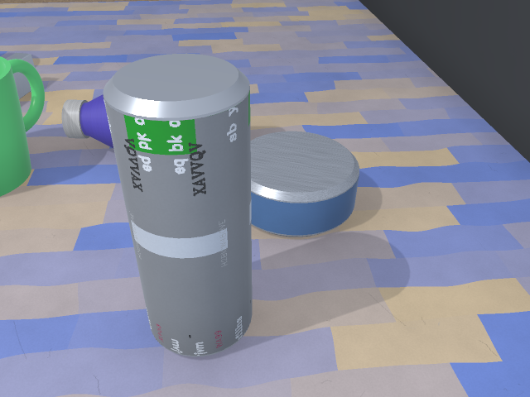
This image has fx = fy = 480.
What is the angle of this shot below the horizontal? 36 deg
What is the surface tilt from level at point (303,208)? 90 deg
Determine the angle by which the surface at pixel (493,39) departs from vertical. 0 deg
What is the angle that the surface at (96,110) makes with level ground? 48 deg
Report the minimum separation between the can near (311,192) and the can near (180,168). 1.9 in
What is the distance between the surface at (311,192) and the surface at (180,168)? 5.3 in
